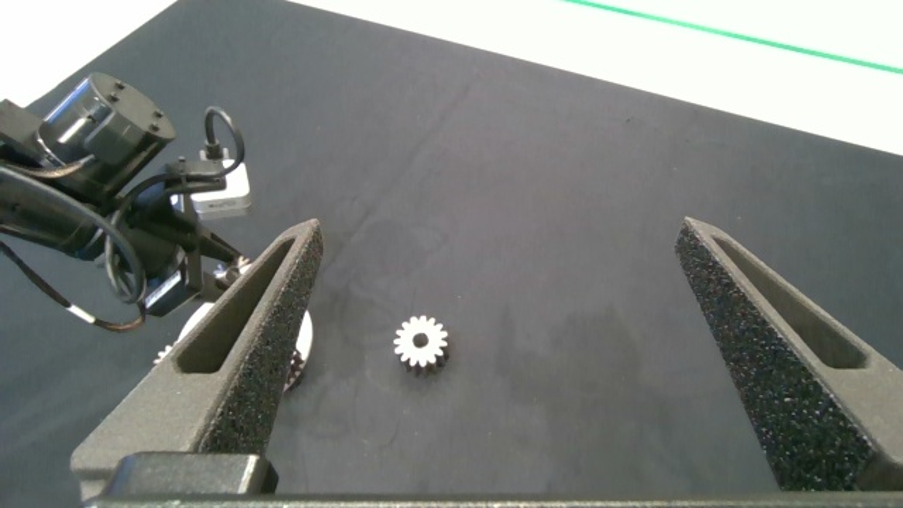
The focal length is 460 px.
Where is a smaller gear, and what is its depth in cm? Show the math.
Position in the image: (421, 345)
Edges: (421, 316), (421, 373)
Size in the image = 373 - 316 = 57 px
Physical size ≈ 5.4 cm
Depth = focal length * physical size / size in the image = 460 * 5.4 / 57 = 43.6 cm
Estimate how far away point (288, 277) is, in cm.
10.1
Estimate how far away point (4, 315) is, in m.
0.51
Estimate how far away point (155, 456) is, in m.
0.06
